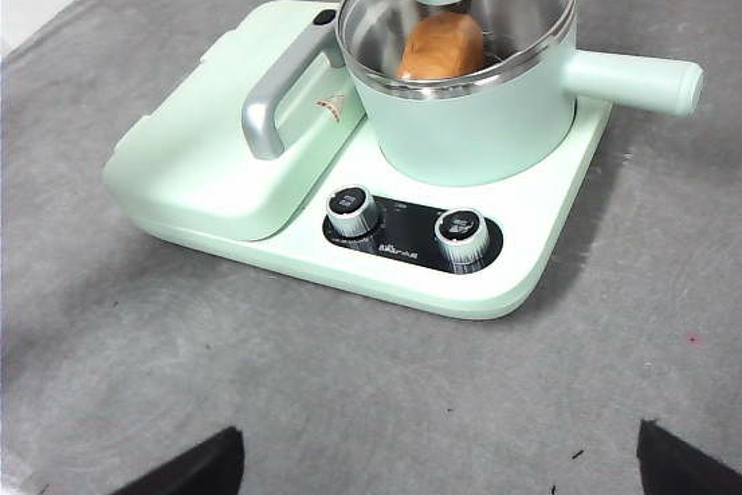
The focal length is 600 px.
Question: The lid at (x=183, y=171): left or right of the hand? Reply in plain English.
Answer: That's left.

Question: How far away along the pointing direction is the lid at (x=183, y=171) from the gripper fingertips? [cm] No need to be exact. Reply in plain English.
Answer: The lid at (x=183, y=171): 35 cm.

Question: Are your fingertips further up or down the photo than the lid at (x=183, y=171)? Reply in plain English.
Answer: In the photo, the fingertips appear further down.

